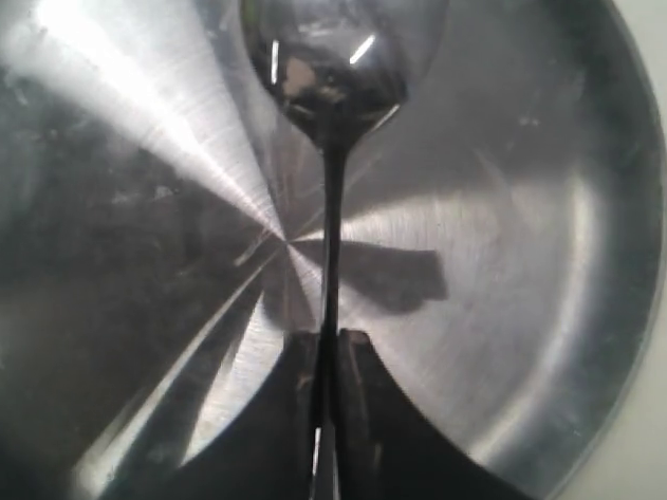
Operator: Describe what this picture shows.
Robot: A dark gripper holds a shiny metal spoon by its handle over a round, reflective metal plate.
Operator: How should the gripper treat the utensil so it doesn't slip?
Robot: Keep a firm grip on its thin handle
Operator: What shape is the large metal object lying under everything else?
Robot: Round
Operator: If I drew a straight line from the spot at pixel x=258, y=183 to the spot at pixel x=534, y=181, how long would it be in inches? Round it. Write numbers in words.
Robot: four inches
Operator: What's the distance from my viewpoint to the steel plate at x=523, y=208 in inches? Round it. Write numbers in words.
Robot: seven inches
